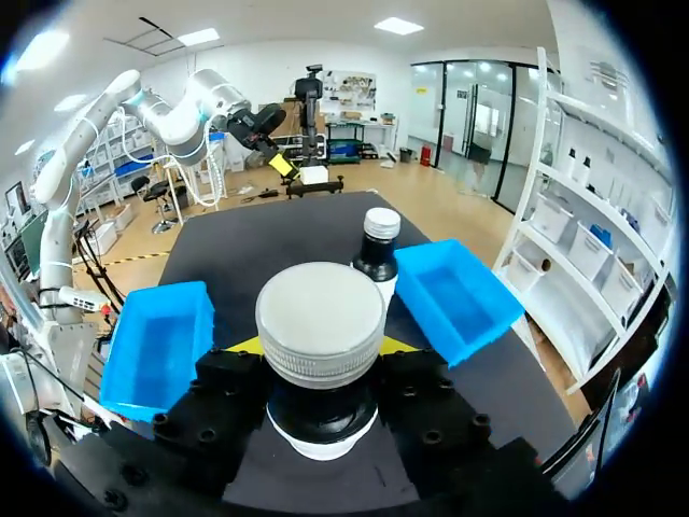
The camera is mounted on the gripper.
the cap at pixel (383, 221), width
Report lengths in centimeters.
3.9 cm
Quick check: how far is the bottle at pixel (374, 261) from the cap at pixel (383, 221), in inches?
2.0 in
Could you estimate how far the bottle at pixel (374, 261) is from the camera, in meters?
0.263 m
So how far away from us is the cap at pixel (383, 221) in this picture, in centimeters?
23.8 cm
